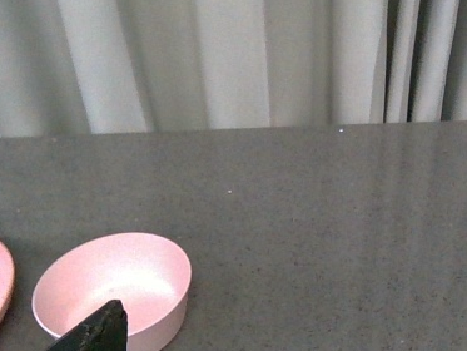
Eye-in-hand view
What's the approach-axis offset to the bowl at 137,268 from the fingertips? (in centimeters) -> 27.4 cm
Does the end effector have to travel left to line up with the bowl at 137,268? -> Yes
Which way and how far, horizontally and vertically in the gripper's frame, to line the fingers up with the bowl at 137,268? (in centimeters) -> 14.5 cm left, 20.0 cm down
